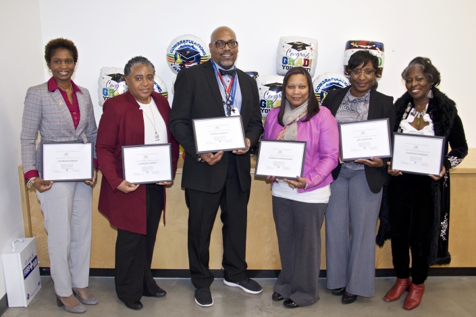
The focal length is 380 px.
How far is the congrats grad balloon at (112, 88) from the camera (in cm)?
310.2
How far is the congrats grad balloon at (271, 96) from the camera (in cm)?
306.8
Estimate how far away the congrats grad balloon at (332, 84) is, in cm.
310.4
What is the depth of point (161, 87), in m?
3.139
